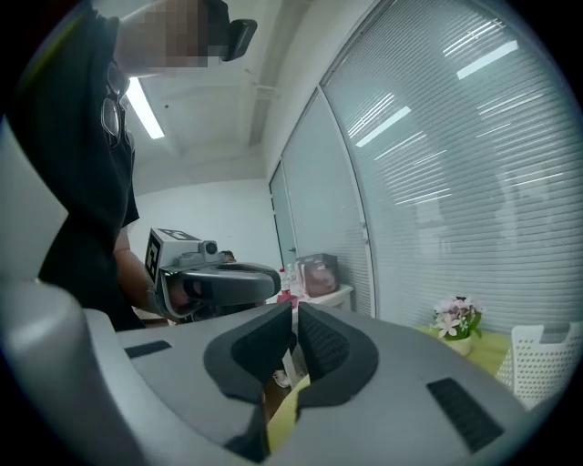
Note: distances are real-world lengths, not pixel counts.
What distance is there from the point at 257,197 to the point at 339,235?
1.877 metres

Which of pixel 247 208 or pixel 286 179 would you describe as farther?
pixel 247 208

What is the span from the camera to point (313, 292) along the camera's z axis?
829mm

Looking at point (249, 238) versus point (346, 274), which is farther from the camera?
point (249, 238)

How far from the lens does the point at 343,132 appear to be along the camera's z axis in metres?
0.725

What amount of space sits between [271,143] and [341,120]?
1570 millimetres

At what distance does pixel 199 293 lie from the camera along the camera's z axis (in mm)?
128

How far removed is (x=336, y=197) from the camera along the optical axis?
0.905 metres

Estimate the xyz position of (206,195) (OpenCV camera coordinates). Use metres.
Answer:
(-1.517, -0.642, 2.115)

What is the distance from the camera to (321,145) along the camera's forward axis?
3.106 ft

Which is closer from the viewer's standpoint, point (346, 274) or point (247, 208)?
point (346, 274)

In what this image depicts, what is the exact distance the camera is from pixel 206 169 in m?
2.136

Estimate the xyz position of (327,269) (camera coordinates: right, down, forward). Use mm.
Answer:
(220, 246, 863)

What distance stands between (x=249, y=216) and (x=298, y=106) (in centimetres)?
177.8

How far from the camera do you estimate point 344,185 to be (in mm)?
812

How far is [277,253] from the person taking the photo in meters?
2.424

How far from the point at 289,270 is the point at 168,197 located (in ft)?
8.294
